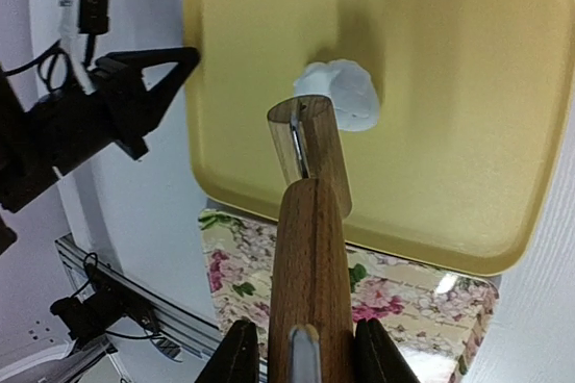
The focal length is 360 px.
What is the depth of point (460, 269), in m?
0.252
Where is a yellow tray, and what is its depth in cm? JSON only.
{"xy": [466, 42], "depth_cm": 21.2}
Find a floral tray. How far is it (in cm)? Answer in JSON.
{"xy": [435, 312], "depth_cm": 28.4}
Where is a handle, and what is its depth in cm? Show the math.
Pixel: (310, 272)
Endpoints: (272, 289), (349, 289)
Size in the image = 349 − 272 = 77 px
Actual size ≈ 2.2 cm
Depth = focal length × actual size / size in the image = 360 × 2.2 / 77 = 10.3 cm
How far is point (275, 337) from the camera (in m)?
0.082
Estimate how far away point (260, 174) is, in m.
0.321
